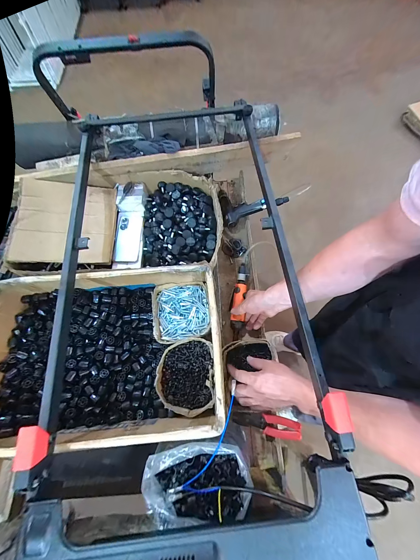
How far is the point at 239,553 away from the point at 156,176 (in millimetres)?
843

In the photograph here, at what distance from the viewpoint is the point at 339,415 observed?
12.86 inches

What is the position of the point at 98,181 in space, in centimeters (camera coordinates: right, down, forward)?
(-35.8, -31.6, 69.5)

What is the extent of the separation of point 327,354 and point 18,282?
0.89 meters

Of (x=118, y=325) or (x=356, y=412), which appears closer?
(x=356, y=412)

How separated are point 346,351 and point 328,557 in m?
0.44

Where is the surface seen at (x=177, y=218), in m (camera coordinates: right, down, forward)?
(-0.098, -0.186, 0.659)

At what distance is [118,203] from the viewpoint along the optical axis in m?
0.68

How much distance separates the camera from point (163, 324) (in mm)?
591

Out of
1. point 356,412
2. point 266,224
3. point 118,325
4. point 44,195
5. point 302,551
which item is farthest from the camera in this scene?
point 44,195

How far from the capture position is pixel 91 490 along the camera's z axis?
56.7 centimetres

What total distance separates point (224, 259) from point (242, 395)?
431mm

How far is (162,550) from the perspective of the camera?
11.50 inches

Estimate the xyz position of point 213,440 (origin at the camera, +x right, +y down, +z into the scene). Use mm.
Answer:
(6, 293, 397)

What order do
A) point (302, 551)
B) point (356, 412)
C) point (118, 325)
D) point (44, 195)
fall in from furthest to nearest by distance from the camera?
point (44, 195), point (118, 325), point (356, 412), point (302, 551)

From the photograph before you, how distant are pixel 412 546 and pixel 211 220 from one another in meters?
1.75

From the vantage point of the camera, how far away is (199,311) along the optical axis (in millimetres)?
591

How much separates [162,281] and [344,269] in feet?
1.38

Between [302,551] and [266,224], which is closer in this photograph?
[302,551]

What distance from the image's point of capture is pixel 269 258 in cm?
119.7

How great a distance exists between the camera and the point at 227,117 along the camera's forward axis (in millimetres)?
707

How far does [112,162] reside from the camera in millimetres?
668
